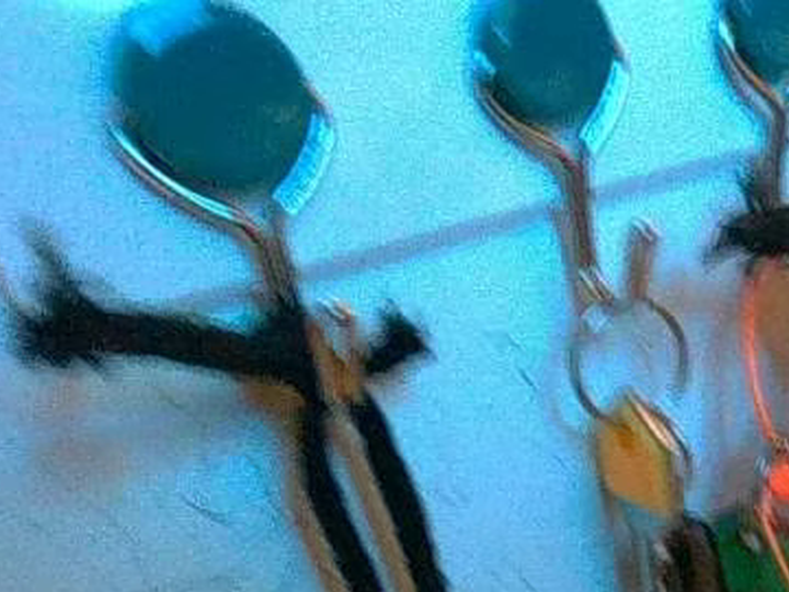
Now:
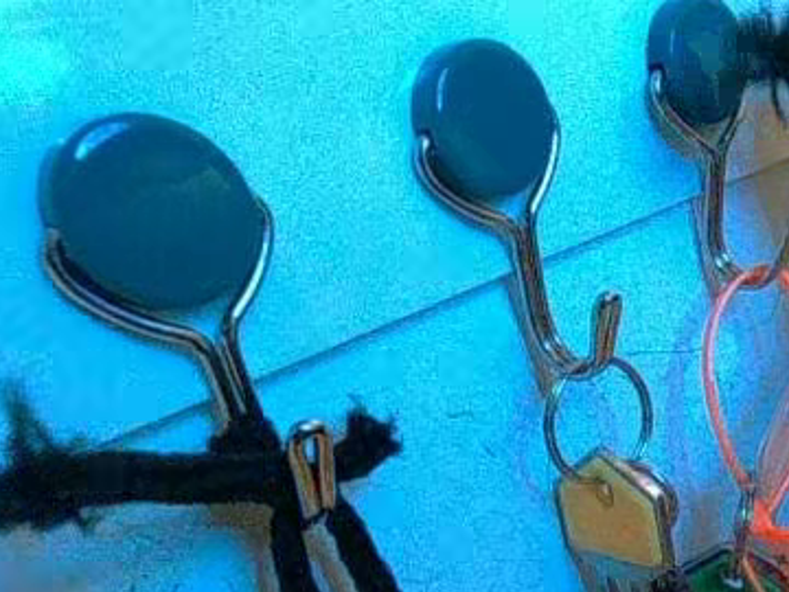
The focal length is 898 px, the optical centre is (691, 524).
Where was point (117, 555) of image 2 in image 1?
[154, 423]
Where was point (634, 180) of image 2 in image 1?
[697, 126]
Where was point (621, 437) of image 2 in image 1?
[663, 382]
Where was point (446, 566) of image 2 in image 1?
[472, 484]
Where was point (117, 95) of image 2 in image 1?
out of view
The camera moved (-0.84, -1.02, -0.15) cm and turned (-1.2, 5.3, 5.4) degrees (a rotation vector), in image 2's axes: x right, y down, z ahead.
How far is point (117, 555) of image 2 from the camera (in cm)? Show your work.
Match in image 1: (154, 423)
Lens distortion: small
Corrected for the turn = (154, 423) rotated by (1.2, -5.3, -5.4) degrees = (24, 455)
Disparity in y = 455 - 555 = -100 px
Pixels from centre = 455 - 524 = -69 px
Depth = (focal length * move down - pixels from centre * move ahead) / disparity = (898 * (-1.02) - (-69) * (-0.15)) / (-100) = (-915.96 - 10.35) / (-100) = -926.31 / (-100) = 9.3 cm
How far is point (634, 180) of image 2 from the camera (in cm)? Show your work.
Match in image 1: (697, 126)
Lens distortion: small
Corrected for the turn = (697, 126) rotated by (1.2, -5.3, -5.4) degrees = (574, 106)
Disparity in y = 106 - 180 = -74 px
Pixels from centre = 106 - 524 = -418 px
Depth = (focal length * move down - pixels from centre * move ahead) / disparity = (898 * (-1.02) - (-418) * (-0.15)) / (-74) = (-915.96 - 62.7) / (-74) = -978.66 / (-74) = 13.2 cm
